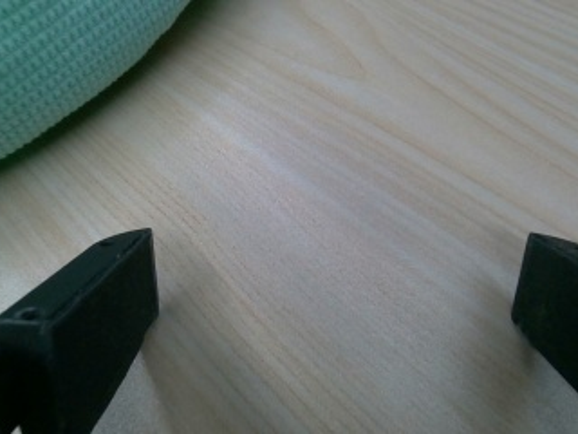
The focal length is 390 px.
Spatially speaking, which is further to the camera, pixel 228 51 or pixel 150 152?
pixel 228 51

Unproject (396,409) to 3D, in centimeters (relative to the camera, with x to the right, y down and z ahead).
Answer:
(2.5, 4.4, 8.9)

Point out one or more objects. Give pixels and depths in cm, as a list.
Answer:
- green cloth (11, 80): 10.3 cm

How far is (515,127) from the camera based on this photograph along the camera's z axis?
0.412 ft

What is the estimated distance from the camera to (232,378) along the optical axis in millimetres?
92

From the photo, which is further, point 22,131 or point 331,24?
point 331,24

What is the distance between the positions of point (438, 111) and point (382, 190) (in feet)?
0.12

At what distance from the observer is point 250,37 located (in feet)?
0.48

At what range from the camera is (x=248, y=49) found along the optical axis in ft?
0.47

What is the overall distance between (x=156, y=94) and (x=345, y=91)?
64mm

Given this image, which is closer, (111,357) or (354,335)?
(111,357)

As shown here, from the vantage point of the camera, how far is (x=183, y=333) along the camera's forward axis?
97 millimetres

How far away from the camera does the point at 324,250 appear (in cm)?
10.7

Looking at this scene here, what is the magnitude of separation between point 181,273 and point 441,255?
70 millimetres

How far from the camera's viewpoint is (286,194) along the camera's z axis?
11.5cm

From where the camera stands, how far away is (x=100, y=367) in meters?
0.06

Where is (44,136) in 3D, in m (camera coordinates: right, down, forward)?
(-0.078, -0.026, 0.126)

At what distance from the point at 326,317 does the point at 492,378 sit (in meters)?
0.04
